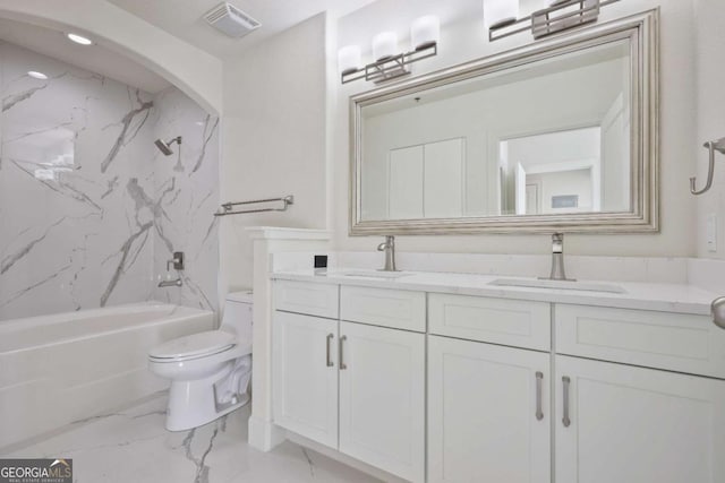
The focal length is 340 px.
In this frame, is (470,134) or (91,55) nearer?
(470,134)

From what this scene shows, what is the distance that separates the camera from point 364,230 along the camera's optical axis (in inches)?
78.7

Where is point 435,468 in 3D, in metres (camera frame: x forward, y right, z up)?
(1.24, 0.27, -0.84)

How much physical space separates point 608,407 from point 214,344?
185 cm

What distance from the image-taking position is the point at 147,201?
3.23 metres

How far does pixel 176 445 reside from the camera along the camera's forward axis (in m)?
1.73

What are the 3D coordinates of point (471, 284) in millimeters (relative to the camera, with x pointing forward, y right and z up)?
(1258, 409, -161)

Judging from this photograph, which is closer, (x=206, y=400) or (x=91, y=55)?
(x=206, y=400)

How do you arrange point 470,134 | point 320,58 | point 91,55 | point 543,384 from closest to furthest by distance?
point 543,384
point 470,134
point 320,58
point 91,55

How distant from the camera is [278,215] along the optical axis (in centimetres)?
229

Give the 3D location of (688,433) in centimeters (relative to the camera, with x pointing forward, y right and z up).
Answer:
(87, 84, -50)

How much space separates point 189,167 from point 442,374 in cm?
275

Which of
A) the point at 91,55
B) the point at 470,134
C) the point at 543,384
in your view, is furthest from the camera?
the point at 91,55

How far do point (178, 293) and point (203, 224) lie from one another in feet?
2.36

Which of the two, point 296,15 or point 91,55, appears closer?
point 296,15

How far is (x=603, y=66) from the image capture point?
55.2 inches

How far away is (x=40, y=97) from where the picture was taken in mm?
2592

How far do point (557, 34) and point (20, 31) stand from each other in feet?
10.9

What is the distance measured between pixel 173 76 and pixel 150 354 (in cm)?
184

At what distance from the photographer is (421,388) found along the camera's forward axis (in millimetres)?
1267

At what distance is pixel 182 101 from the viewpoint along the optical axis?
3029mm

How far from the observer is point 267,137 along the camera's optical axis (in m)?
2.35

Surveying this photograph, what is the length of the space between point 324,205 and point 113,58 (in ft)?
7.12
